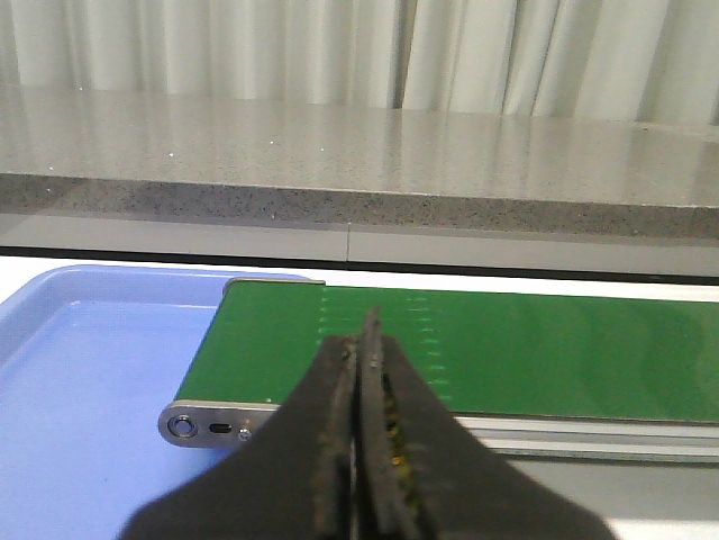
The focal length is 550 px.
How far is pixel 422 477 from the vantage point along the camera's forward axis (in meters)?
0.066

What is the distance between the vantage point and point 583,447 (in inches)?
12.48

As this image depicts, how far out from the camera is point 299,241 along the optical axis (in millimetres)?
625

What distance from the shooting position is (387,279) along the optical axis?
610 mm

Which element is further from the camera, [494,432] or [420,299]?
[420,299]

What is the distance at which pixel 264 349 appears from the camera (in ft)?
1.168

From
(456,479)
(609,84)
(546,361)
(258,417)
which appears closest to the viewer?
(456,479)

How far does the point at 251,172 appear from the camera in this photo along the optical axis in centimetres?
62.9

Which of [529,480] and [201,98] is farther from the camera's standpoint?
[201,98]

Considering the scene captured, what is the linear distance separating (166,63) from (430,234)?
65.2 centimetres

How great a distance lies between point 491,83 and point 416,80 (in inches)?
5.43

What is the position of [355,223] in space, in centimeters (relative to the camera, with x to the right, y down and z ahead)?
(-0.5, -2.4, 61.3)

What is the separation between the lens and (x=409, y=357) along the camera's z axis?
355 mm

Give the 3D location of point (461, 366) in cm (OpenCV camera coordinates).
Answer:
(6.4, 7.7, 35.2)

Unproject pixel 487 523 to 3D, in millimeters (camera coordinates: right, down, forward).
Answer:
(13, 29, 58)

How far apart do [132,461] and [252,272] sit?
247 mm

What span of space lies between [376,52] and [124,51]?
17.79 inches

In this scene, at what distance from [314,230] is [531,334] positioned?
0.974ft

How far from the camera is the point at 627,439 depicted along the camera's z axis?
313 mm

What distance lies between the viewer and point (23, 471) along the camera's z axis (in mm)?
333

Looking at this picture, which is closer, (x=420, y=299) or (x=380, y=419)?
(x=380, y=419)

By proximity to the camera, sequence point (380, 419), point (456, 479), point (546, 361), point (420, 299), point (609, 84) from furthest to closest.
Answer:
1. point (609, 84)
2. point (420, 299)
3. point (546, 361)
4. point (380, 419)
5. point (456, 479)

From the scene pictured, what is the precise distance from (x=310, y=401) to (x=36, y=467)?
13.04 inches
